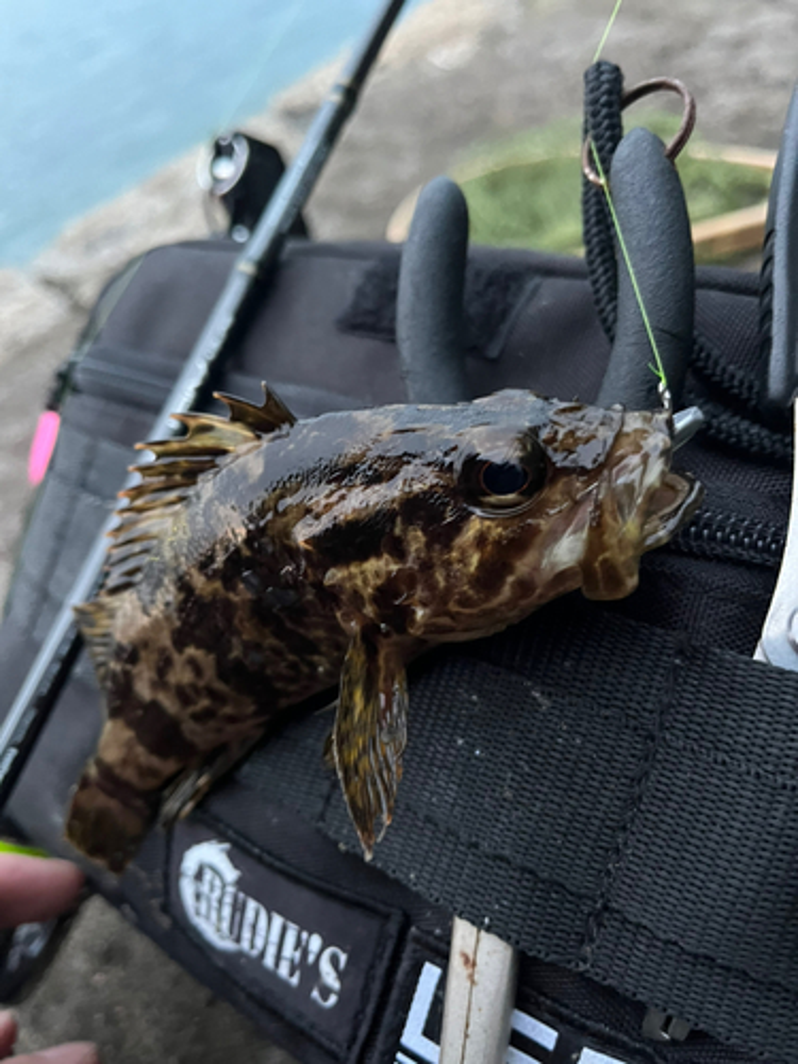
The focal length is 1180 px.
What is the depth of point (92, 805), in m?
0.307
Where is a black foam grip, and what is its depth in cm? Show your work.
Pixel: (652, 271)
Edge pixels: (645, 409), (650, 133)
Apparent size = √((650 − 645)² + (409 − 133)²) = 276 px
Real size ≈ 5.7 cm
Distance from the camera = focal length × real size / apparent size = 1180 × 5.7 / 276 = 24.4 cm
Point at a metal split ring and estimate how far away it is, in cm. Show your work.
Pixel: (633, 101)
Edge pixels: (582, 169), (690, 92)
Apparent size = √((690 − 582)² + (169 − 92)²) = 133 px
Real size ≈ 2.9 cm
Distance from the camera = focal length × real size / apparent size = 1180 × 2.9 / 133 = 25.7 cm
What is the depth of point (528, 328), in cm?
30.7
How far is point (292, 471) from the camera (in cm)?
25.3
